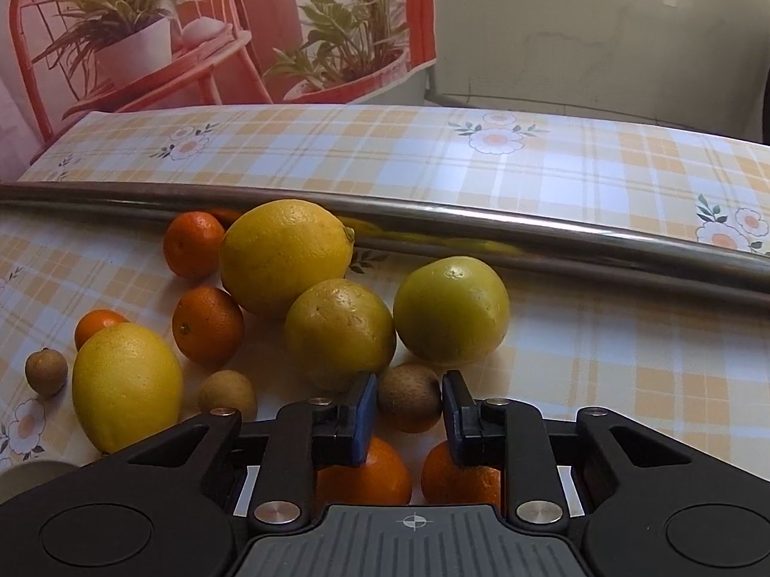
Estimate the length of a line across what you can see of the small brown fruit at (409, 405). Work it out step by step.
Actual size ≈ 2.3 cm
Edge pixels: (409, 363), (409, 433)
Size in pixels = 433 - 363 = 70 px
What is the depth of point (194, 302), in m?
0.189
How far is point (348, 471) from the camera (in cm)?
12.9
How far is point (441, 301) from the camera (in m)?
0.166
